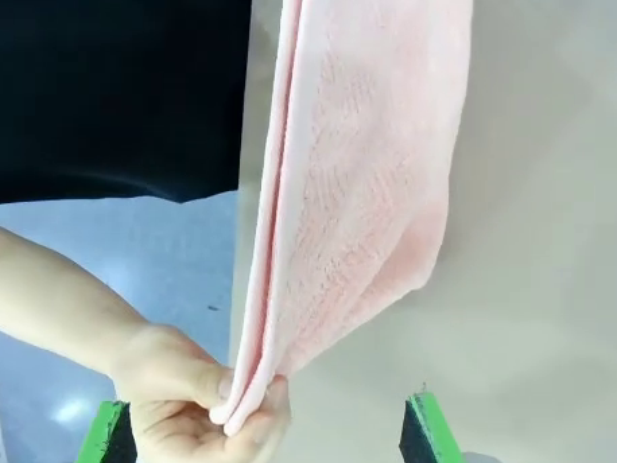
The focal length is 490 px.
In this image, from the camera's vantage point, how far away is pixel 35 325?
1.350ft

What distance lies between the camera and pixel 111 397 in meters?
2.229

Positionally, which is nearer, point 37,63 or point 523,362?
point 37,63

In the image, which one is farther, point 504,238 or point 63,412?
point 63,412

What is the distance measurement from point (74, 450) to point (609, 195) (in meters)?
2.978

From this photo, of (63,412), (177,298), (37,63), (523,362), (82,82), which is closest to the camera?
(37,63)

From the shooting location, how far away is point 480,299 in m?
0.561

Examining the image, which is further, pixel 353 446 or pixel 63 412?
pixel 63 412

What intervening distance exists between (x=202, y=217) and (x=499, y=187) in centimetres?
143.0

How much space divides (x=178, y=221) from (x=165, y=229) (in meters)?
0.085

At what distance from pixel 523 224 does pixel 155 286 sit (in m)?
1.725

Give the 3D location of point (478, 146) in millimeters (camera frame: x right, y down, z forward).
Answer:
(200, -102, 545)

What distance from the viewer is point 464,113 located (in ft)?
1.801

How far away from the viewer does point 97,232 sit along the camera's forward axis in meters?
2.125

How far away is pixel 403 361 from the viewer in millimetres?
613

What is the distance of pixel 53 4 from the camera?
42.6cm

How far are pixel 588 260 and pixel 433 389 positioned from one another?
25.5 cm

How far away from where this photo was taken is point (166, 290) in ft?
6.418

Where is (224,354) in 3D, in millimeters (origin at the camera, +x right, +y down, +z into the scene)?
(-328, 481, 1852)

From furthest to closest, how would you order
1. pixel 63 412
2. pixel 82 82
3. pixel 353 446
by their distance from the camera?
pixel 63 412 > pixel 353 446 > pixel 82 82

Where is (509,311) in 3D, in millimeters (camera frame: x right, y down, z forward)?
(242, 91, 546)

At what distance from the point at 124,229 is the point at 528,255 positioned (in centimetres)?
184.3

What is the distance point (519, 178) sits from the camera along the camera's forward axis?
1.730ft
